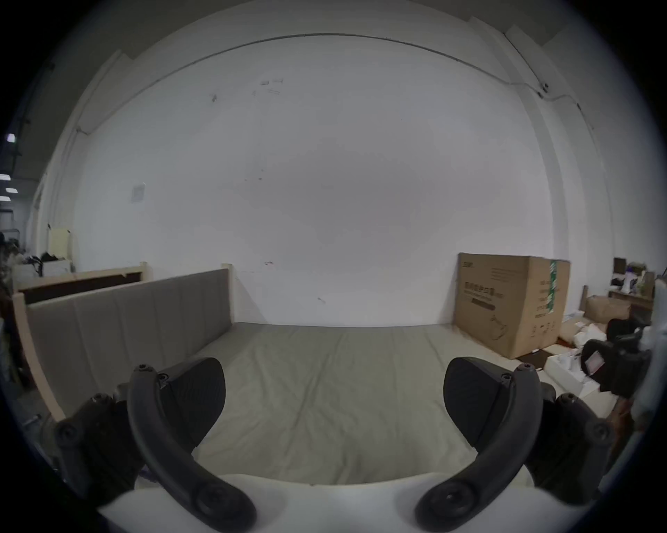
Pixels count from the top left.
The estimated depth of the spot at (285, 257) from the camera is 118.1 centimetres.
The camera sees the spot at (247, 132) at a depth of 111.1 centimetres.
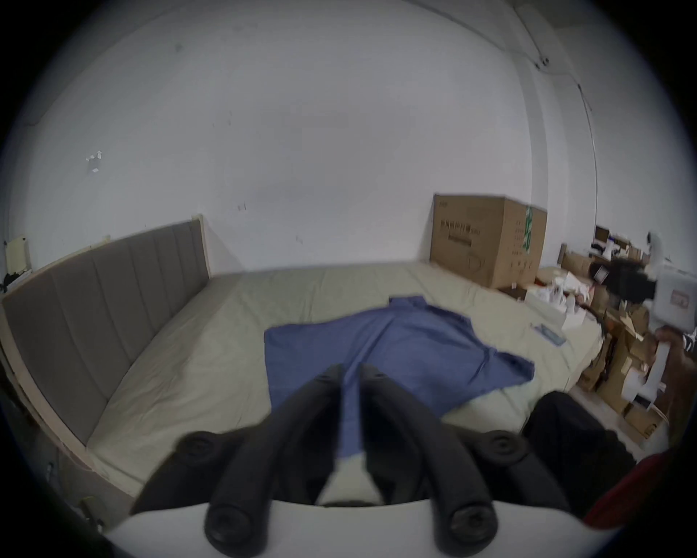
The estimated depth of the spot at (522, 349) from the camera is 46.5 centimetres.
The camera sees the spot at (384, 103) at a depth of 100.6 centimetres.
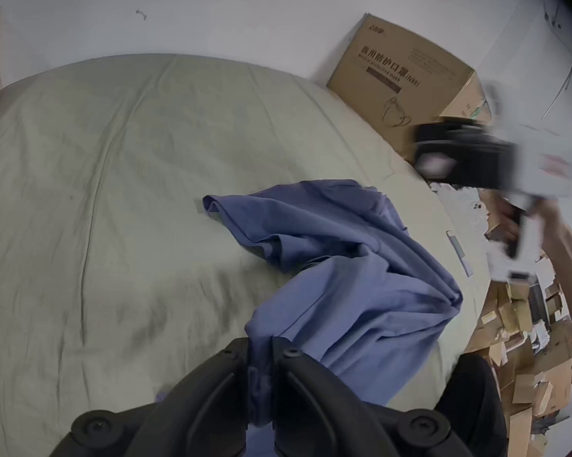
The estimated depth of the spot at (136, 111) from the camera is 29.6 centimetres.
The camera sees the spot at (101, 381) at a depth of 9.8 centimetres.
